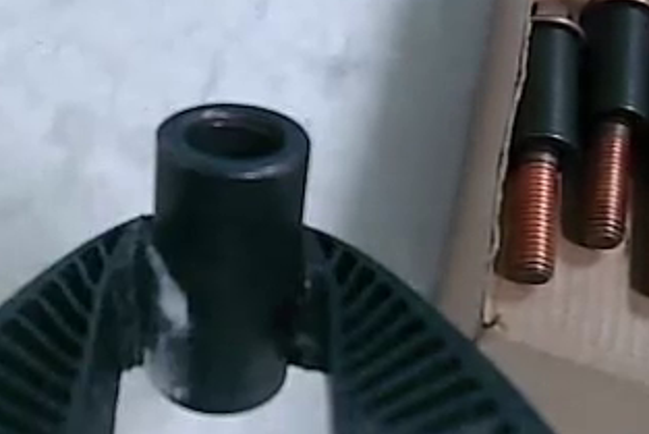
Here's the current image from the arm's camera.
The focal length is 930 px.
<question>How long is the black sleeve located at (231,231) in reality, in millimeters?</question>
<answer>42 mm</answer>
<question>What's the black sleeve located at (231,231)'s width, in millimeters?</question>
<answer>20 mm</answer>
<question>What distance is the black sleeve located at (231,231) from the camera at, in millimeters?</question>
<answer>117 mm</answer>
